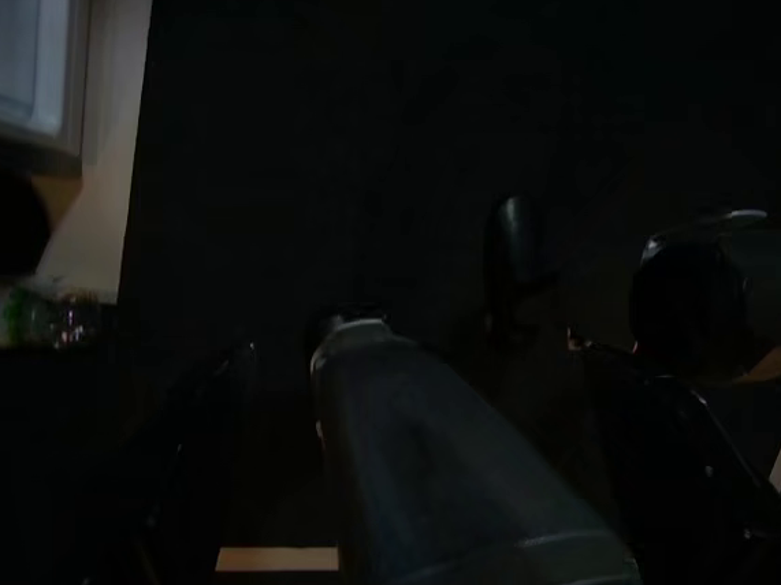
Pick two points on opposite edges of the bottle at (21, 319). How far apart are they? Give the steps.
Actual size ≈ 6.0 cm
Endpoints: (21, 345), (22, 285)
Size in pixels = sqrt((22 - 21)^2 + (345 - 285)^2) = 60 px
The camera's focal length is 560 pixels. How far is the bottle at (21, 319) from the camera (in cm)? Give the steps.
Distance from the camera = focal length * actual size / size in pixels = 560 * 6.0 / 60 = 56.0 cm
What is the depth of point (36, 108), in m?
0.475
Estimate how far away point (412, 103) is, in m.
0.607
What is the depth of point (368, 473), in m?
0.156
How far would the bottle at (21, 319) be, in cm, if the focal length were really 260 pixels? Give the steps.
Distance from the camera = focal length * actual size / size in pixels = 260 * 6.0 / 60 = 26.0 cm
